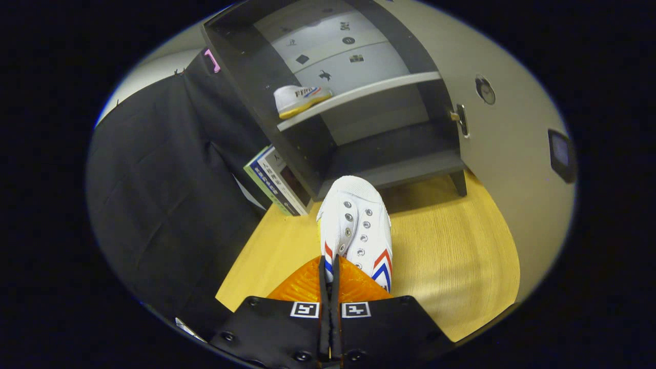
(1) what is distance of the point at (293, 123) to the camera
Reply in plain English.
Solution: It's roughly 29.1 centimeters from the lens.
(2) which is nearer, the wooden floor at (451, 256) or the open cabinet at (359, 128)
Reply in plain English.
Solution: The wooden floor is the nearer one.
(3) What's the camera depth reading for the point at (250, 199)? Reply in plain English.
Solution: Close to 92.9 centimeters.
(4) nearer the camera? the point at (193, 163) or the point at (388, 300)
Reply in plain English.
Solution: I'd say the point at (388, 300).
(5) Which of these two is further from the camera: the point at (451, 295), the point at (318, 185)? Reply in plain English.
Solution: The point at (318, 185), by depth.
